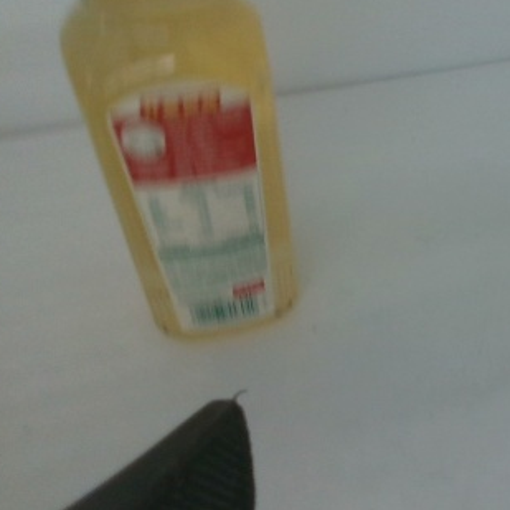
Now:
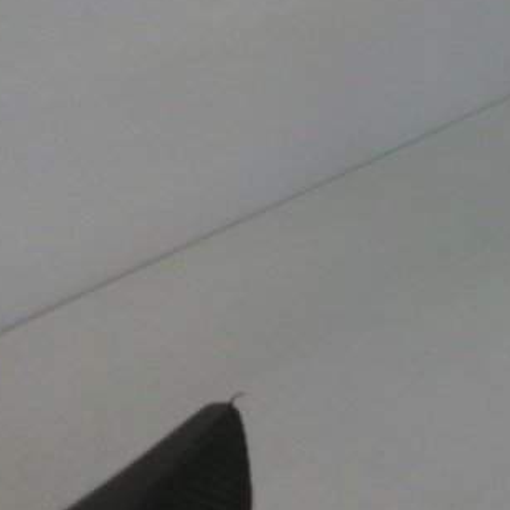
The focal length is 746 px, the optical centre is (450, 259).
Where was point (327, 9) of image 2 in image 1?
out of view
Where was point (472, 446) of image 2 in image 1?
out of view
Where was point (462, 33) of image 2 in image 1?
out of view
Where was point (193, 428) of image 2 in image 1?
on the gripper
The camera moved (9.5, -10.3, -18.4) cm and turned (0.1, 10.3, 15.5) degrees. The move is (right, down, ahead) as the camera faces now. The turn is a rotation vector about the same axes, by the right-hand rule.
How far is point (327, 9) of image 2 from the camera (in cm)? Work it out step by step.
Match in image 1: out of view, so can't triangulate
Depth ≈ 60.5 cm
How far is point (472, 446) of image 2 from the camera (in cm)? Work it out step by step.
Match in image 1: out of view, so can't triangulate
Depth ≈ 52.6 cm
